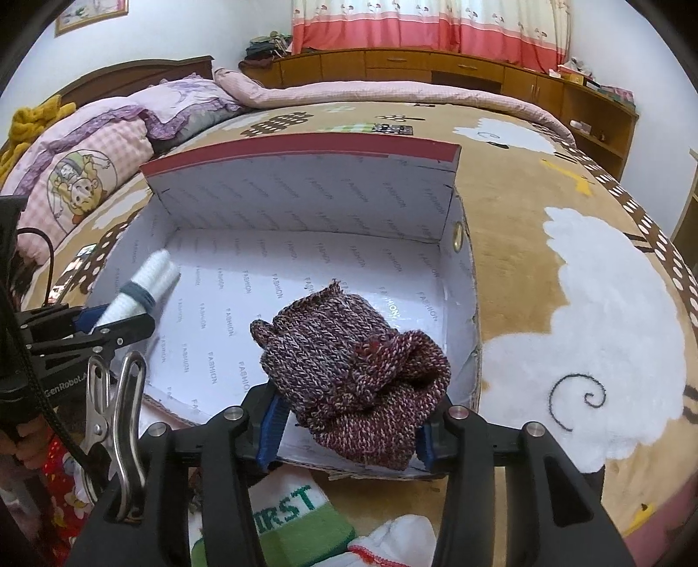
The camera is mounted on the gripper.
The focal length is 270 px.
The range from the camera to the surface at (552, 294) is 161mm.
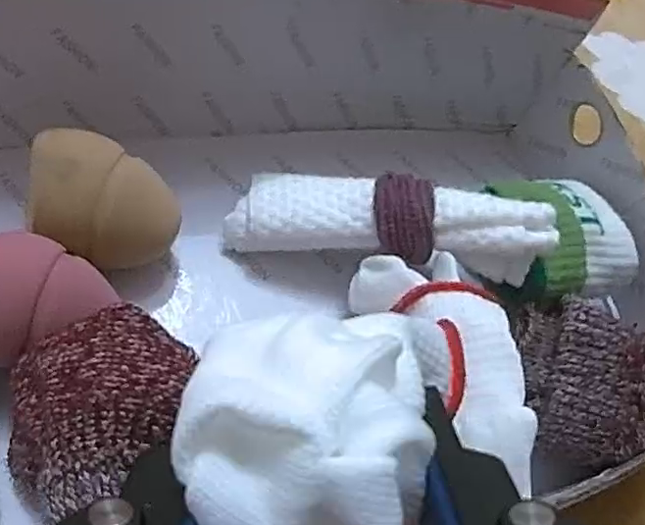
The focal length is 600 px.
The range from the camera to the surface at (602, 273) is 201mm.
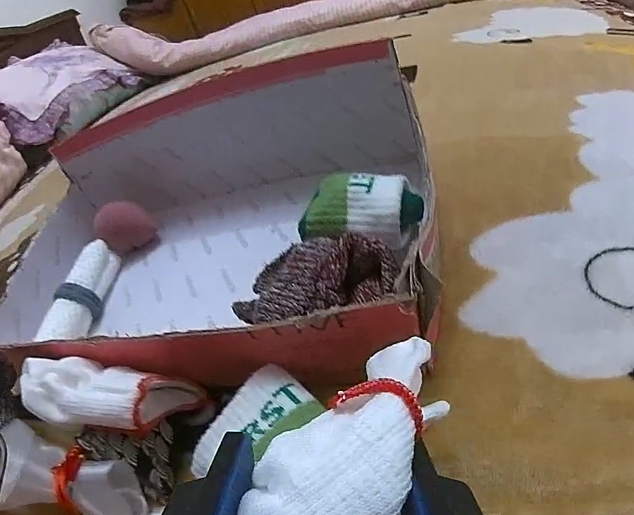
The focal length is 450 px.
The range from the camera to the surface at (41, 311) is 289mm.
